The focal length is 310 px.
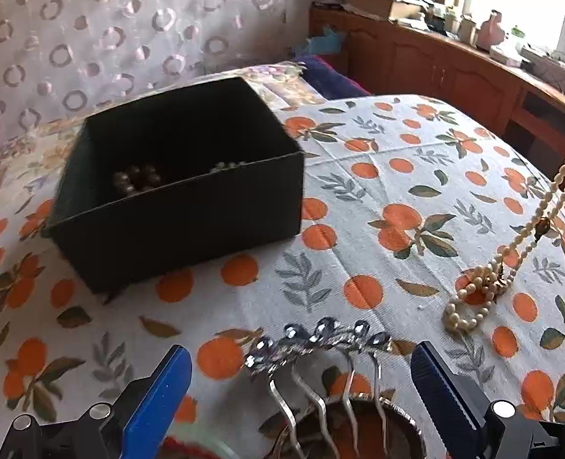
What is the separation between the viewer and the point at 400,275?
0.160m

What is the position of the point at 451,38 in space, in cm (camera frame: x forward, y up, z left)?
(115.4, 98.9, -81.0)

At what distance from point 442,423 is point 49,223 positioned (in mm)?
173

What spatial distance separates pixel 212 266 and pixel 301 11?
2187 millimetres

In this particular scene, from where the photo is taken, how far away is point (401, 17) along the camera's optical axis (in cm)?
126.6

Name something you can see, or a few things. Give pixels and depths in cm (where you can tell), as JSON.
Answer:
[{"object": "pearl necklace", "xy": [548, 219]}, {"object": "black open box", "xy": [183, 184], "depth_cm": 12.5}, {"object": "dark bead bracelet", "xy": [136, 176]}, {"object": "silver hair comb", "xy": [326, 333], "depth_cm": 12.6}, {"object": "orange-print bedspread", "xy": [352, 234], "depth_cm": 18.0}, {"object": "metal bangle", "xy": [408, 454]}]

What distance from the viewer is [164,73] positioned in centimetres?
166.5

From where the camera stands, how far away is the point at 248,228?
0.159 m

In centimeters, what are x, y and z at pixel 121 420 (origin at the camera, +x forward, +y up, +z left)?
(6.2, -4.9, 4.4)

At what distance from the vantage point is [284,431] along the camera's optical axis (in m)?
0.105

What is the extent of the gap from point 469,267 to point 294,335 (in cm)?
11.7

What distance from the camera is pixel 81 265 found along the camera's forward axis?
0.131 meters

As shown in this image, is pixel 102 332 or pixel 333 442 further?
pixel 102 332

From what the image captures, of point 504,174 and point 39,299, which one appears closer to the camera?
point 39,299

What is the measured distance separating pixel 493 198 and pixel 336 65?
5.631 ft

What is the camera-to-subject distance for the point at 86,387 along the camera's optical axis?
11.4 centimetres

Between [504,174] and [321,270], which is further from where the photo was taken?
[504,174]

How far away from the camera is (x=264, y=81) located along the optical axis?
3.576 feet
